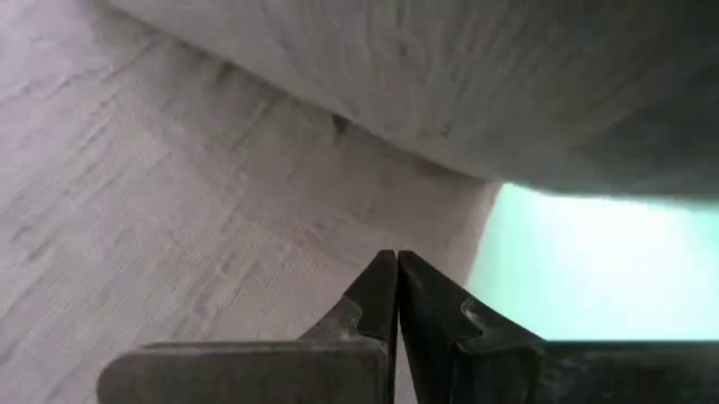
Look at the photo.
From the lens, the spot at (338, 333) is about 6.0 centimetres away.
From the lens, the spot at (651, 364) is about 3.5 centimetres away.
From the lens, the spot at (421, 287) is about 8.0 centimetres away.
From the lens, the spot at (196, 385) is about 3.6 centimetres away.
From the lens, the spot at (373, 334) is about 6.0 centimetres away.
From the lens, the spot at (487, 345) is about 5.6 centimetres away.
